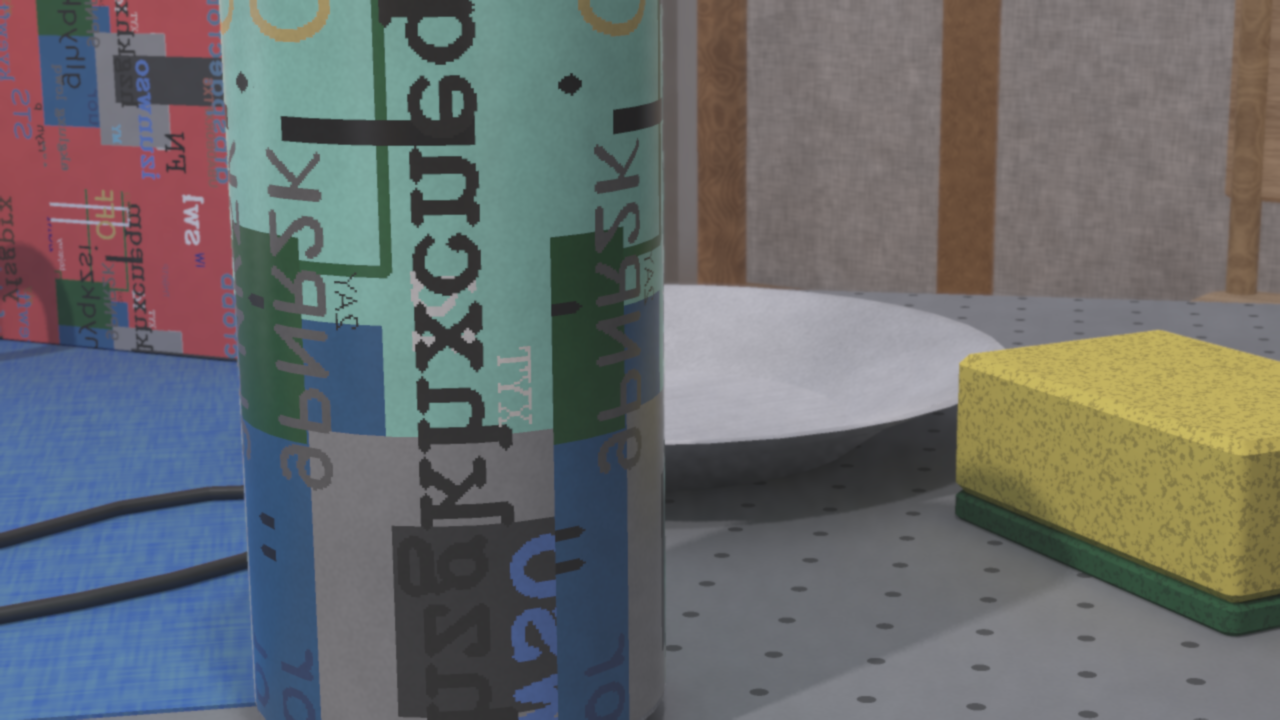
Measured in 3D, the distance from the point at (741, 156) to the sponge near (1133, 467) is three thousand three hundred eighty-eight millimetres.
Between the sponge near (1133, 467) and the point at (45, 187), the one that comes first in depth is the sponge near (1133, 467).
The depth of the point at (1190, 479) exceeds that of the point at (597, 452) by seventy millimetres.
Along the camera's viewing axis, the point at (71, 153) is six hundred millimetres out.
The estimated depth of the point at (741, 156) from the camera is three thousand seven hundred fifty-one millimetres.
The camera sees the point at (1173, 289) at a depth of three thousand nine hundred fifty-seven millimetres.
